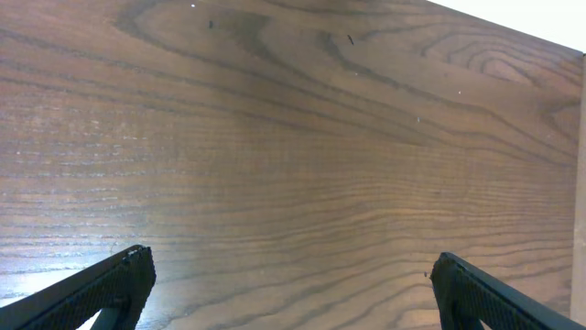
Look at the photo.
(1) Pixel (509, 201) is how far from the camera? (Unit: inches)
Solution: approx. 14in
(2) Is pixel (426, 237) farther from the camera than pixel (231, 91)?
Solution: yes
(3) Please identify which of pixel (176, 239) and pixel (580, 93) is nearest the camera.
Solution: pixel (176, 239)
